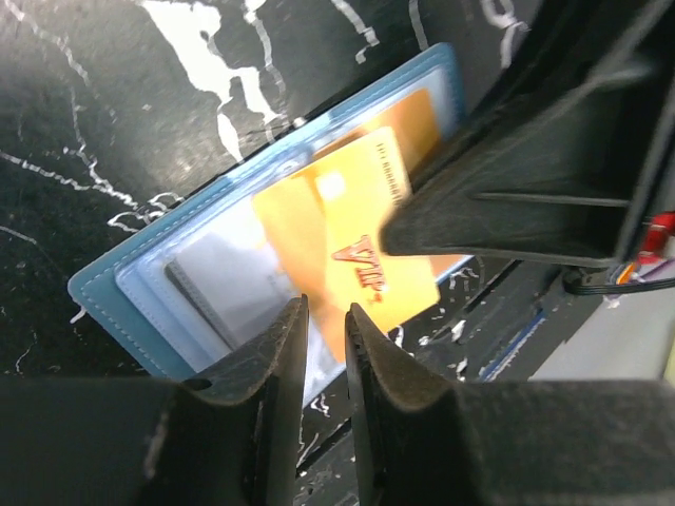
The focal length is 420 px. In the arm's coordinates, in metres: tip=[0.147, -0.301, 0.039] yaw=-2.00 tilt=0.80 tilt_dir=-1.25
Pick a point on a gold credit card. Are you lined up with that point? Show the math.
Gold credit card: pixel (338, 242)
Where the gripper would land if lowered vertically: (309, 298)
Gap right in the image ~ 0.010 m
Gap up in the image ~ 0.021 m
Image right, in the arm's axes = (cos(yaw), sin(yaw)) = (cos(-2.00), sin(-2.00)) = (-0.416, -0.909)
Image up, in the arm's axes = (-sin(yaw), cos(yaw)) = (0.909, -0.416)
Move = gap right * image right + gap up * image up = 0.010 * (-0.416, -0.909) + 0.021 * (0.909, -0.416) = (0.015, -0.018) m
Goal = tip + move = (0.147, -0.301) + (0.015, -0.018) = (0.162, -0.319) m
Length of the move = sqrt(0.015**2 + (-0.018)**2) = 0.023 m
Lined up (within 0.02 m)? 0.023 >= 0.02, so no
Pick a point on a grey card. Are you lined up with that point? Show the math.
Grey card: pixel (212, 296)
Where the gripper would land if lowered vertically: (309, 298)
Gap right in the image ~ -0.036 m
Gap up in the image ~ 0.010 m
Image right, in the arm's axes = (cos(yaw), sin(yaw)) = (cos(-2.00), sin(-2.00)) = (-0.416, -0.909)
Image up, in the arm's axes = (-sin(yaw), cos(yaw)) = (0.909, -0.416)
Move = gap right * image right + gap up * image up = -0.036 * (-0.416, -0.909) + 0.010 * (0.909, -0.416) = (0.024, 0.029) m
Goal = tip + move = (0.147, -0.301) + (0.024, 0.029) = (0.171, -0.272) m
Length of the move = sqrt(0.024**2 + 0.029**2) = 0.038 m
Lined up (within 0.02 m)? 0.038 >= 0.02, so no
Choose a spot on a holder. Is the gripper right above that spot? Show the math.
Holder: pixel (138, 286)
Where the gripper would land if lowered vertically: (309, 298)
Gap right in the image ~ -0.058 m
Gap up in the image ~ 0.018 m
Image right, in the arm's axes = (cos(yaw), sin(yaw)) = (cos(-2.00), sin(-2.00)) = (-0.416, -0.909)
Image up, in the arm's axes = (-sin(yaw), cos(yaw)) = (0.909, -0.416)
Move = gap right * image right + gap up * image up = -0.058 * (-0.416, -0.909) + 0.018 * (0.909, -0.416) = (0.040, 0.045) m
Goal = tip + move = (0.147, -0.301) + (0.040, 0.045) = (0.187, -0.256) m
Length of the move = sqrt(0.040**2 + 0.045**2) = 0.060 m
Lined up (within 0.02 m)? 0.060 >= 0.02, so no
